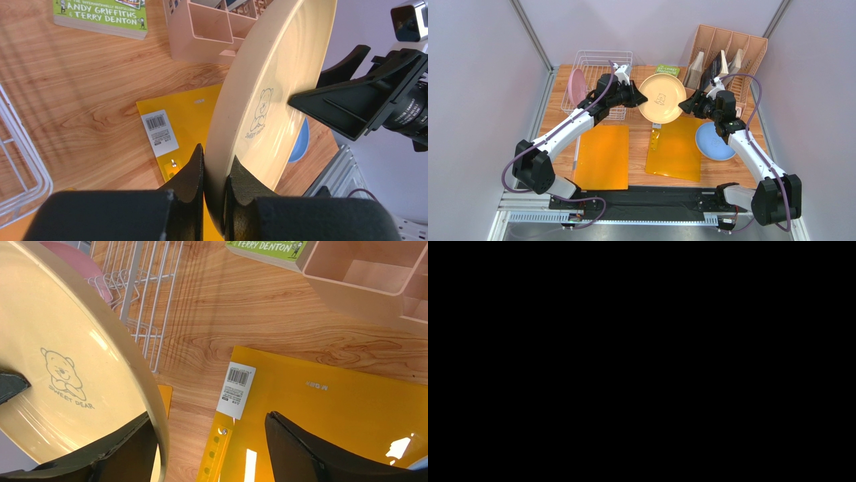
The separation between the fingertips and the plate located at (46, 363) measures 4.6 inches.
